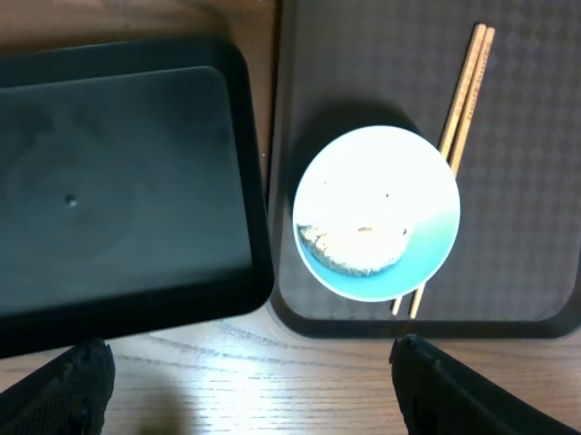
Along the approach vector, what's the offset from the TCP to the light-blue bowl seen at [380, 156]?
a. 88.0 centimeters
b. 42.6 centimeters
c. 20.6 centimeters
Answer:
c
Does the extended centerline of the gripper come within 4 centimeters of the light-blue bowl seen at [380, 156]?
a. No
b. Yes
Answer:
a
The black tray seen at [62, 224]: nearer than 11 centimeters to the end effector's fingertips?
a. Yes
b. No
Answer:
b
